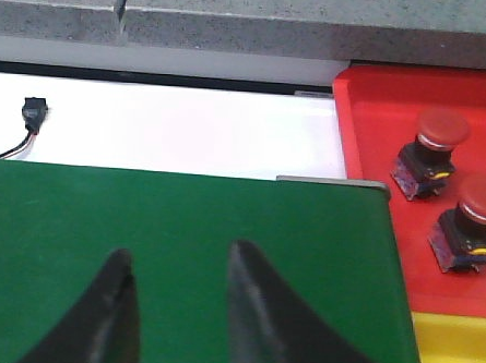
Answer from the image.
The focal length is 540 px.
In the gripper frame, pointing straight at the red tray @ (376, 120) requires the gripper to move down.
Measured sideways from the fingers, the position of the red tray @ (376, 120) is 19cm right.
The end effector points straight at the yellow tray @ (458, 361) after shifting 18cm right and 19cm down.
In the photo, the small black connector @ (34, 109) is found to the left of the gripper.
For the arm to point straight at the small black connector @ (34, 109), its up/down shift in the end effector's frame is 8cm down.
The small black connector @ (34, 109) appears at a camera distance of 52cm.
